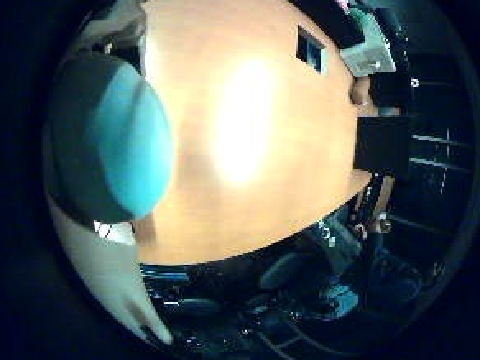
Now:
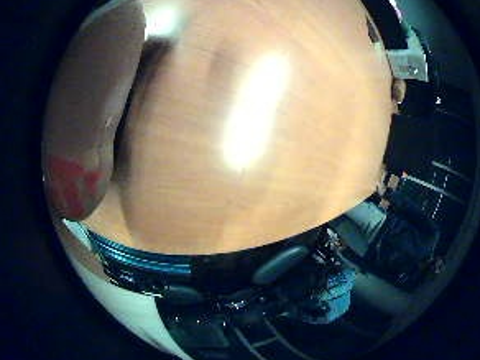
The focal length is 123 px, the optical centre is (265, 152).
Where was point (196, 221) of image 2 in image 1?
[173, 248]
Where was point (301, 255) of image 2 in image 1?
[297, 259]
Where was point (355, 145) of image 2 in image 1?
[283, 184]
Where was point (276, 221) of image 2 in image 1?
[220, 246]
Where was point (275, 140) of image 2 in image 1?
[194, 211]
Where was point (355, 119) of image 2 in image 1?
[273, 167]
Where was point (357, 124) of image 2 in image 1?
[278, 169]
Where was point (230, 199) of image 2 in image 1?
[185, 238]
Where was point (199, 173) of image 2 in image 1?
[167, 230]
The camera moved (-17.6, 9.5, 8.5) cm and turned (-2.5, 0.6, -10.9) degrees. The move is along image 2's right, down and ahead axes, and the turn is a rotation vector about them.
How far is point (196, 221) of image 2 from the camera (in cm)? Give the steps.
Match in image 1: (173, 248)
Lens distortion: too large to triangulate
Estimated depth ~ 11.0 cm
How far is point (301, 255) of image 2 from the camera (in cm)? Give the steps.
Match in image 1: (297, 259)
Lens distortion: too large to triangulate
Estimated depth ~ 80.8 cm
